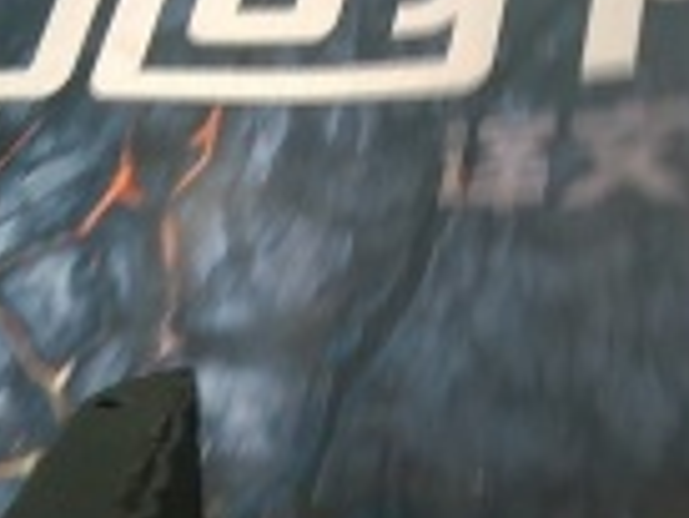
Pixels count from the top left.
The spot at pixel [510, 445] lies at roughly 9cm from the camera.
The z-distance from the camera to the spot at pixel [203, 173] is 13cm.
Between the spot at pixel [304, 22] and the spot at pixel [228, 480], the greater distance from the camera belongs to the spot at pixel [304, 22].
The spot at pixel [93, 233] lies at roughly 13cm from the camera.
The camera sees the spot at pixel [299, 22] at a depth of 14cm.
